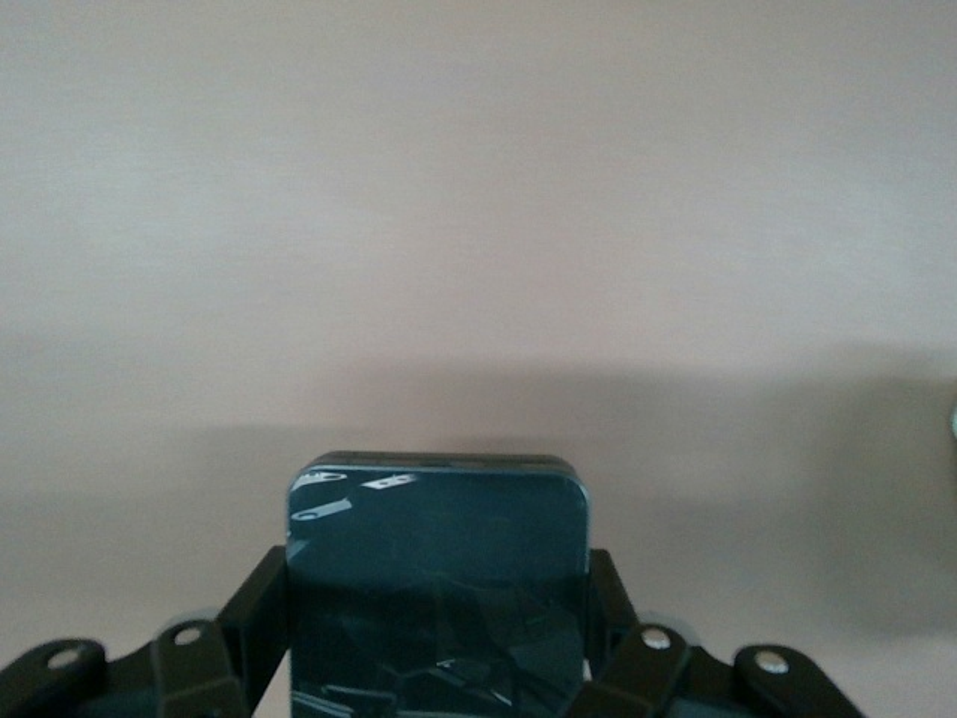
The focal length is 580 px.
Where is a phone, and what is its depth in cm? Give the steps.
Position in the image: (437, 564)
Opposite edges: (290, 584), (586, 584)
Apparent size = 586 - 290 = 296 px
Physical size ~ 7.0 cm
Depth = focal length * physical size / apparent size = 580 * 7.0 / 296 = 13.7 cm
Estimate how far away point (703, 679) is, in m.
0.104
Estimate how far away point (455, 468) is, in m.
0.135
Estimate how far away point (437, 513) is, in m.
0.134
